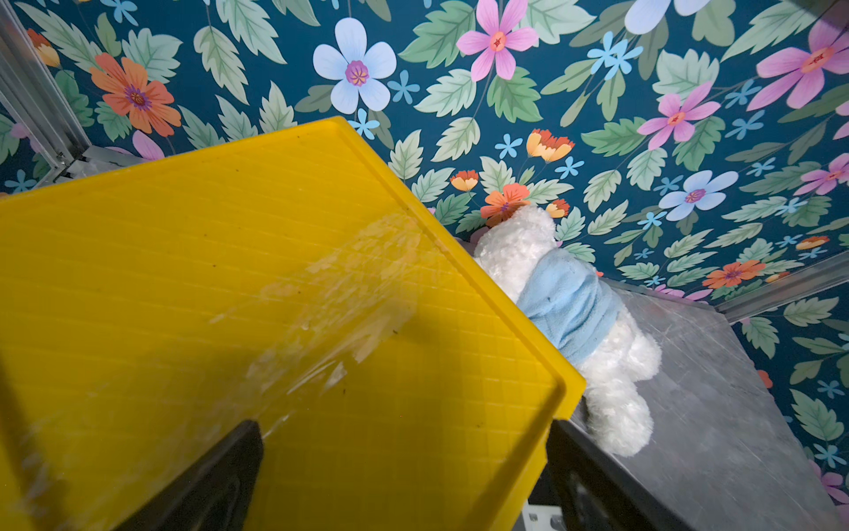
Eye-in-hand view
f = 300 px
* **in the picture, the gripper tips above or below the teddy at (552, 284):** below
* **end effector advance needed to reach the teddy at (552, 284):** 253 millimetres
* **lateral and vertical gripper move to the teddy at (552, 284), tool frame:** 176 millimetres to the right, 94 millimetres down
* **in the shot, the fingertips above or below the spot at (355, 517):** above
